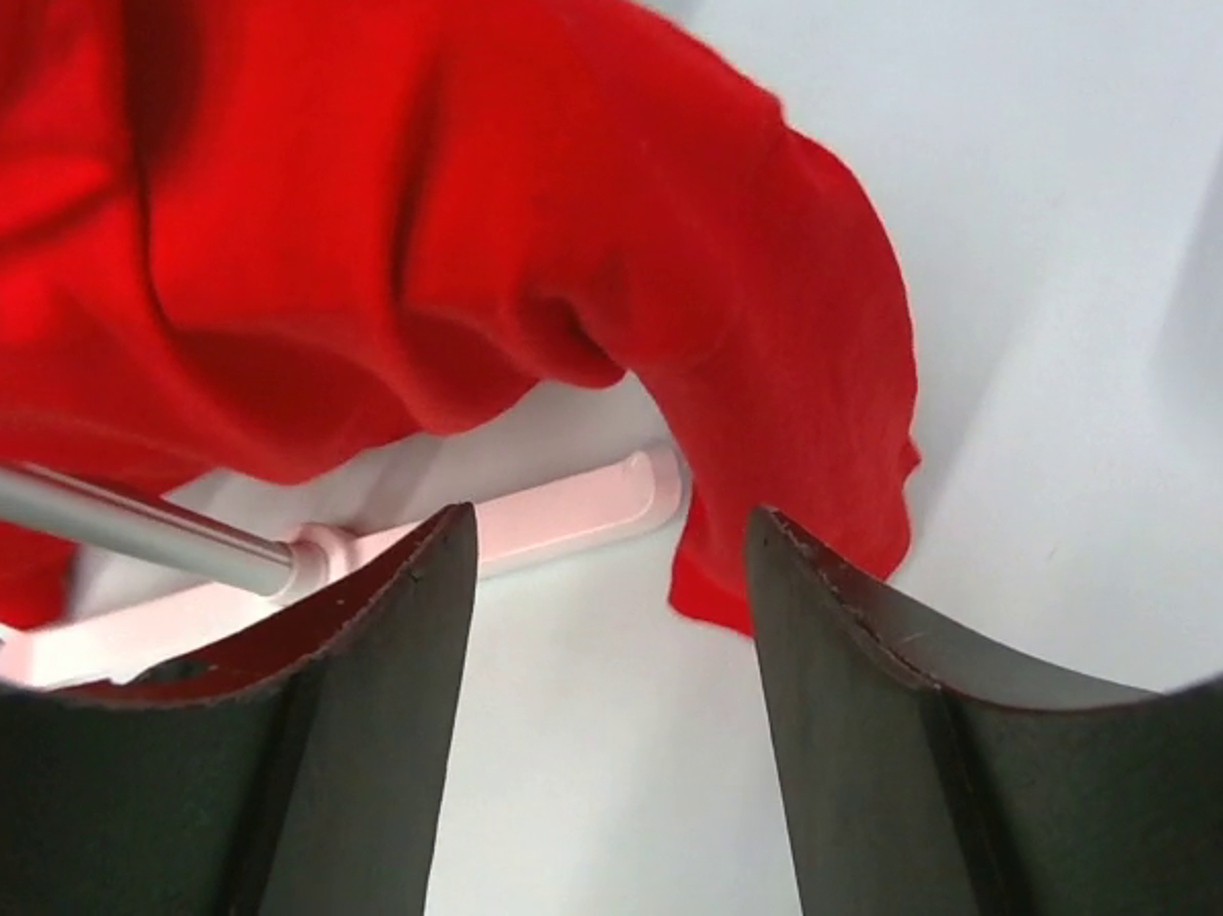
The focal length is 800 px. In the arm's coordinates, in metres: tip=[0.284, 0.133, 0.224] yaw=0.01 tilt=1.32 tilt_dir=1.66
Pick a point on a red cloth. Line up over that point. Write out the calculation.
Red cloth: at (222, 220)
Where the gripper would land: (758, 665)
Offset right in the image ≈ -0.062 m
Offset up in the image ≈ 0.052 m
Image right, in the arm's axes = (cos(yaw), sin(yaw)) = (cos(0.01), sin(0.01)) = (1.000, 0.010)
Image up, in the arm's axes = (-sin(yaw), cos(yaw)) = (-0.010, 1.000)
Move = offset right × image right + offset up × image up = -0.062 × (1.000, 0.010) + 0.052 × (-0.010, 1.000) = (-0.063, 0.051) m
Goal = tip + move = (0.284, 0.133) + (-0.063, 0.051) = (0.221, 0.184) m
Distance to move = √((-0.063)² + 0.051²) = 0.081 m
Lined up already (within 0.02 m)? 0.081 ≥ 0.02, so no
